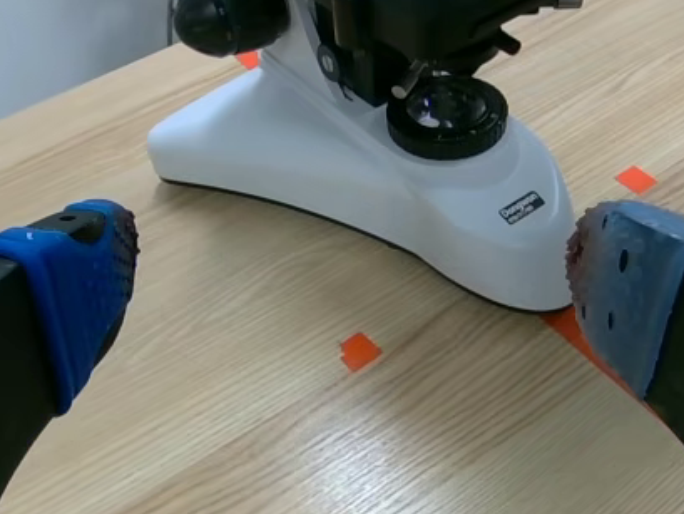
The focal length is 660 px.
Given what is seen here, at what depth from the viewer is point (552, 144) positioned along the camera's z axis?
458 mm

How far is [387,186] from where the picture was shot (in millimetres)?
360

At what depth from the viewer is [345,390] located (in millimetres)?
343

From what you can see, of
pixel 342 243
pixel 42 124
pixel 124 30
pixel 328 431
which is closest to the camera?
pixel 328 431

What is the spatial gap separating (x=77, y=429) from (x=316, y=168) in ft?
0.639

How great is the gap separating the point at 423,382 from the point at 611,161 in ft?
0.691

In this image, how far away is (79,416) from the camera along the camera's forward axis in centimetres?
34.7

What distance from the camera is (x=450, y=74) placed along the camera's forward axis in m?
0.358

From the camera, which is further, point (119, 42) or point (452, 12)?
point (119, 42)

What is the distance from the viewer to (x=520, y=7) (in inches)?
9.63

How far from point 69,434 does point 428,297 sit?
209 millimetres

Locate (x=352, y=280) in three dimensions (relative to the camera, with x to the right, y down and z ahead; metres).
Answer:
(0.005, 0.014, 0.393)

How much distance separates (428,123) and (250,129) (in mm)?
122

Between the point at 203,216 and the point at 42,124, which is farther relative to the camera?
the point at 42,124

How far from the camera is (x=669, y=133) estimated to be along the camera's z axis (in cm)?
45.5

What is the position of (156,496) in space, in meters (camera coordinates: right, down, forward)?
(-0.089, 0.115, 0.313)

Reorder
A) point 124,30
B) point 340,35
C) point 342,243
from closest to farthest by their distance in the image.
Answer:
point 340,35
point 342,243
point 124,30

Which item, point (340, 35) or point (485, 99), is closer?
point (340, 35)

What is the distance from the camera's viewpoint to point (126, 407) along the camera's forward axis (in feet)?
1.142

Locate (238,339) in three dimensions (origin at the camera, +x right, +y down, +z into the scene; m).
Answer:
(-0.059, 0.046, 0.372)

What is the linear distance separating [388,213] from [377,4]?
14.6 cm

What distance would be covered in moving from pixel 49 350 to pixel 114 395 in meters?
0.274

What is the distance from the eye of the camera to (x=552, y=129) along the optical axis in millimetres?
470
